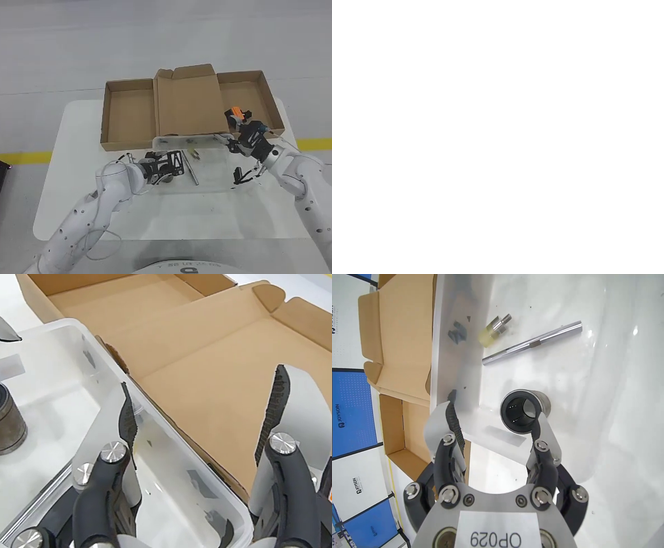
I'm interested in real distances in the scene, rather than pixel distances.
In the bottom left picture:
- dist point [298, 521] to point [137, 380]: 29 centimetres
- dist point [124, 481] to point [232, 377]: 29 centimetres
- point [137, 380] z-depth: 34 centimetres
